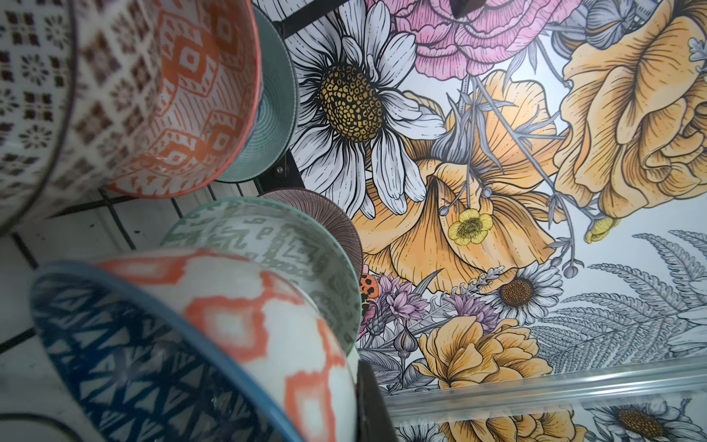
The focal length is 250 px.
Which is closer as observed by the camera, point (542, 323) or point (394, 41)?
point (394, 41)

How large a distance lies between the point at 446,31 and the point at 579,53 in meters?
0.161

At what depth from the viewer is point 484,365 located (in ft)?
1.613

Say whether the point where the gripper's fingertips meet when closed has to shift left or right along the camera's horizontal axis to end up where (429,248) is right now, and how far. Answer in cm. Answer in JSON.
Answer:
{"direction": "right", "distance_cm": 14.1}

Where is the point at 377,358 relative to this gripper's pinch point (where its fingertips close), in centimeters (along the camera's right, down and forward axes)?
(6.7, 19.6, 43.0)

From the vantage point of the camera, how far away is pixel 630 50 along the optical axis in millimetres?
294

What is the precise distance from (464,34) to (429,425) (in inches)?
25.02

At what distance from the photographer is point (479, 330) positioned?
0.463 meters

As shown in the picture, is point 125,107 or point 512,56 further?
point 512,56

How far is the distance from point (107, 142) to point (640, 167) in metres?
0.539

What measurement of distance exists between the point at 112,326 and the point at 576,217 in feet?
1.692

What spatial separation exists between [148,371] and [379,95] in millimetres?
358

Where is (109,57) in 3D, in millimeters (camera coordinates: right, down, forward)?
(-53, -38, 56)

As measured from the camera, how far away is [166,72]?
0.148 m

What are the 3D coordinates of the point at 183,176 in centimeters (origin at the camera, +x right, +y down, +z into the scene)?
(-9.0, -3.0, 13.6)

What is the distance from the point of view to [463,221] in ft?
1.287

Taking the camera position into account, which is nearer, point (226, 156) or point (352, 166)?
point (226, 156)

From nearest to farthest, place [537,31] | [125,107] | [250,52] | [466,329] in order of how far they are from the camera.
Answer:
1. [125,107]
2. [250,52]
3. [537,31]
4. [466,329]

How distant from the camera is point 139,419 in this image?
4.22 inches

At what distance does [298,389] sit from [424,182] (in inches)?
14.40

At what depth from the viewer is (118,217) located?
0.466 ft

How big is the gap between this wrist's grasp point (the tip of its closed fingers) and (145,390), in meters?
0.089

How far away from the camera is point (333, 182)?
0.397 metres

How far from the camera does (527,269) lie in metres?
0.407

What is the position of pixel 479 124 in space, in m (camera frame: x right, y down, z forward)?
(0.184, -0.142, 0.340)

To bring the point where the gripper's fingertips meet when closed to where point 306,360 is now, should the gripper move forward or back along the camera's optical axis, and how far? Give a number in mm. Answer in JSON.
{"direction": "back", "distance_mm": 37}

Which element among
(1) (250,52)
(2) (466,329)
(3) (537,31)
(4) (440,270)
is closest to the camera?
(1) (250,52)
